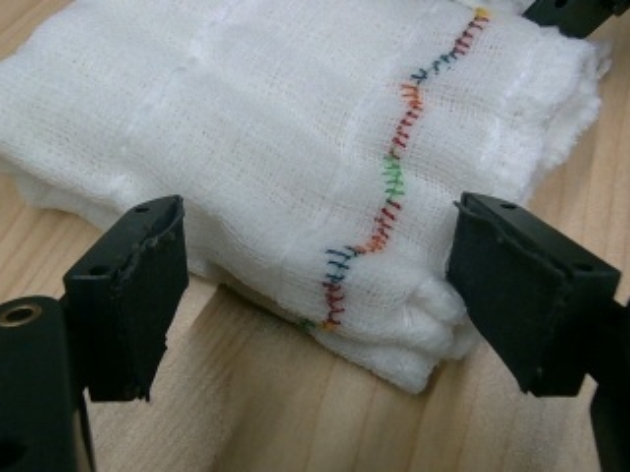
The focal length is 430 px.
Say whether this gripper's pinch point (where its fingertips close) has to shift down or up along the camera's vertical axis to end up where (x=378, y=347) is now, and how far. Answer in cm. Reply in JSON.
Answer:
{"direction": "down", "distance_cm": 1.9}

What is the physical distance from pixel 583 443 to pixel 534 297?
0.049 m

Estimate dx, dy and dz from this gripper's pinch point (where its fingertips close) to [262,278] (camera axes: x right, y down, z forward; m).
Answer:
(-0.016, 0.003, -0.015)

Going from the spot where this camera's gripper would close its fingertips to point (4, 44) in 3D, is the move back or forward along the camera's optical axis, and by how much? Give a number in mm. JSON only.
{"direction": "forward", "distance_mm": 42}

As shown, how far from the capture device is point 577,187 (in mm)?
122

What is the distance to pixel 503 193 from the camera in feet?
0.322

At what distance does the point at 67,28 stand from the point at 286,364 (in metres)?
0.104

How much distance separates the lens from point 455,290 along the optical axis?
0.092 m

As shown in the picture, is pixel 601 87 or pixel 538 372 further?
pixel 601 87

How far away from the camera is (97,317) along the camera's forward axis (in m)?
0.062

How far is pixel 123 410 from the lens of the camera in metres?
0.099

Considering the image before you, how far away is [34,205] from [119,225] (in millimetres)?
68

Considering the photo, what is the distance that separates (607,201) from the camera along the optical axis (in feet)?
0.394

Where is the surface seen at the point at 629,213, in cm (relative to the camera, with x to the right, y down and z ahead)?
(8.4, -0.6, 11.9)

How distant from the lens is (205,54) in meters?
0.108

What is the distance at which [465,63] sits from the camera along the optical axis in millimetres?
103

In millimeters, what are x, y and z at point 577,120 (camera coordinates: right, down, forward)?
(62, -27, 104)

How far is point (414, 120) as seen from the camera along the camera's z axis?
0.100 metres

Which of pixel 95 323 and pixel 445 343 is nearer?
pixel 95 323

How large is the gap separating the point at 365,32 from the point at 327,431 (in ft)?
0.321

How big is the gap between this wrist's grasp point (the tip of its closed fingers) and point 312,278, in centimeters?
2.1

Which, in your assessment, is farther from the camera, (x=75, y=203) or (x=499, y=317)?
(x=75, y=203)

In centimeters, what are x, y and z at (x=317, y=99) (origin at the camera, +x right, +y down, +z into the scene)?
(0.1, -3.3, 10.4)

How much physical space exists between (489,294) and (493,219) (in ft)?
0.045

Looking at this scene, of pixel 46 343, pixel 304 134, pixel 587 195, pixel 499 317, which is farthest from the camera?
pixel 587 195

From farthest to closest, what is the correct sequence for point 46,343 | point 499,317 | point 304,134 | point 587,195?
point 587,195
point 304,134
point 499,317
point 46,343
